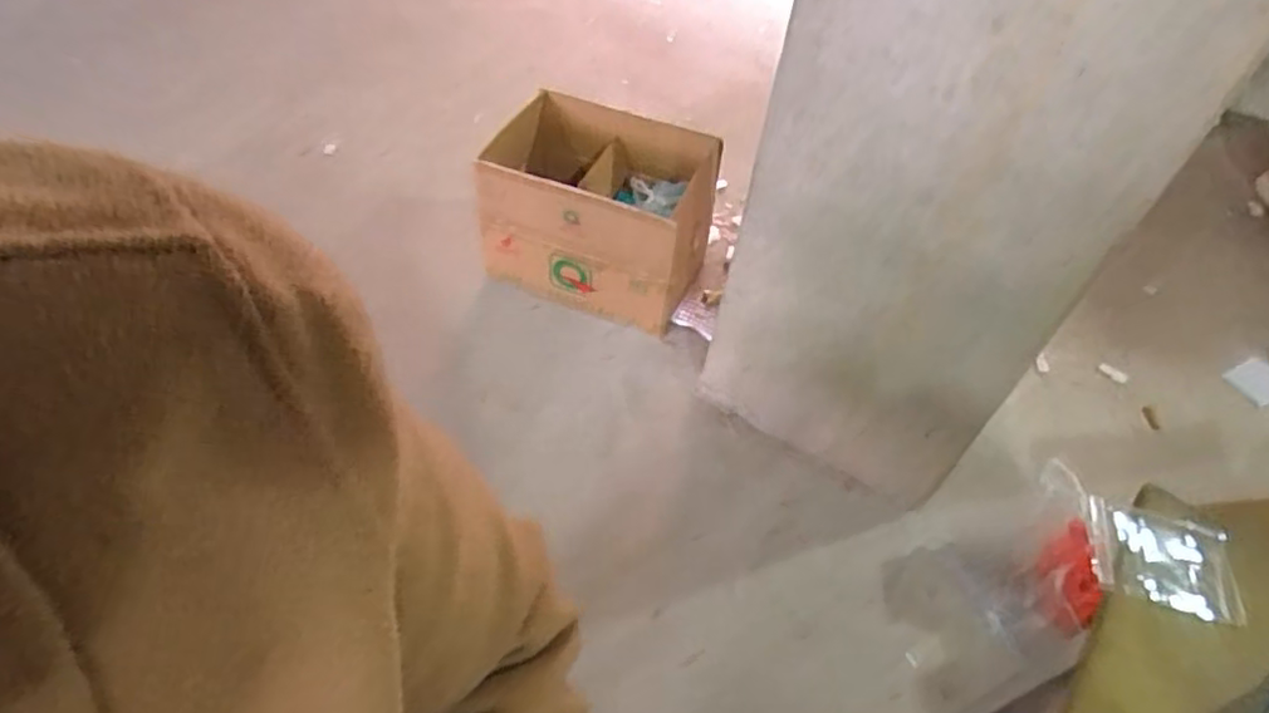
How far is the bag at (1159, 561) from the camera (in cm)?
50.6
